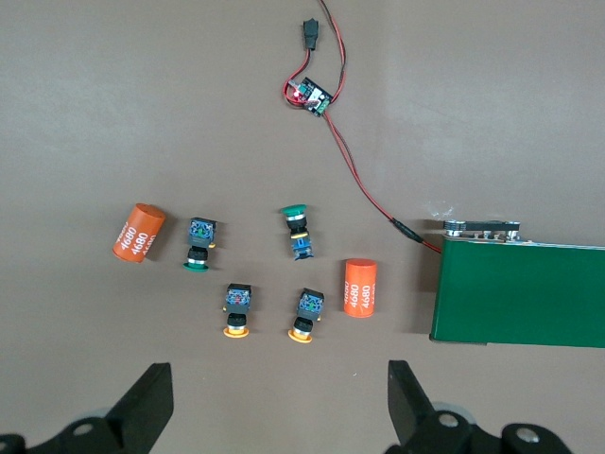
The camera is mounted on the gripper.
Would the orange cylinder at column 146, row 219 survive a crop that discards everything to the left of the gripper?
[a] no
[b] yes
[a]

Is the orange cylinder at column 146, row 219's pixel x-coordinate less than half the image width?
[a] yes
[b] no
[a]

